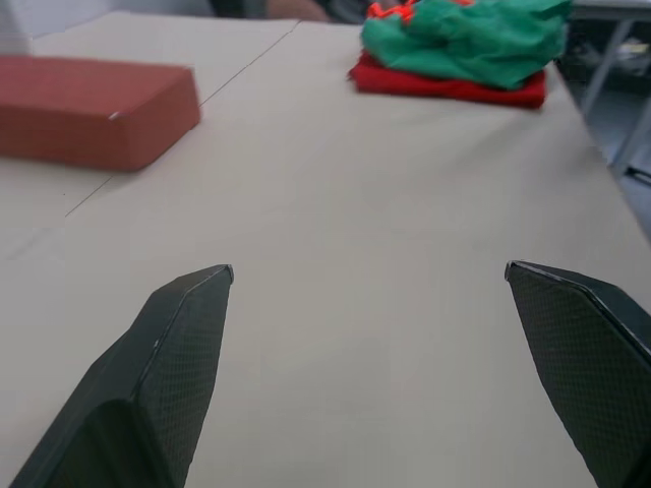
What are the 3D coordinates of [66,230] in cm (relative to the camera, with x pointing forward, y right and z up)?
(26.7, -17.5, 1.0)

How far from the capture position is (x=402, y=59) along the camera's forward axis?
0.456 m

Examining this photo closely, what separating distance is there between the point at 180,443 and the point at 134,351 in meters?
0.018

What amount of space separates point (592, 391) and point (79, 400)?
0.083m

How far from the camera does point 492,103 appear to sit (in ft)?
1.472

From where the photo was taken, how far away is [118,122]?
28.8 cm

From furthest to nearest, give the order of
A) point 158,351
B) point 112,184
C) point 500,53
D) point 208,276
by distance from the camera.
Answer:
point 500,53 > point 112,184 > point 208,276 > point 158,351

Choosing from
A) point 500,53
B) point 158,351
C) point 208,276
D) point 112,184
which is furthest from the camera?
point 500,53

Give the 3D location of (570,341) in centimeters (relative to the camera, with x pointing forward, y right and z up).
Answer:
(7.5, 4.7, -1.8)

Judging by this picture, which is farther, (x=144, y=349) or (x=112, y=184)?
(x=112, y=184)

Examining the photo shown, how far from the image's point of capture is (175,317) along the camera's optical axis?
6.7 cm

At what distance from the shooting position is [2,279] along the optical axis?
23.3cm

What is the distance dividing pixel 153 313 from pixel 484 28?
0.481 metres

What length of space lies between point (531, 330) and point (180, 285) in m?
0.078

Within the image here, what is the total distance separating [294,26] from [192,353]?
0.863m

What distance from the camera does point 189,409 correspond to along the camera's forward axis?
6.9 cm

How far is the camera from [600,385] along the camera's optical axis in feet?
0.220

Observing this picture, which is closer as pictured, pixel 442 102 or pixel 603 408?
pixel 603 408

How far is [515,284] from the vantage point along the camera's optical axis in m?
0.098

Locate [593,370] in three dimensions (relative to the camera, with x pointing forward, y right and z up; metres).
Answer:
(0.069, 0.047, -0.022)

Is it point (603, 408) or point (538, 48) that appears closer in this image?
point (603, 408)

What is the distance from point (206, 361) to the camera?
0.079 metres

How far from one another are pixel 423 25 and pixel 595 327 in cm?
45.8
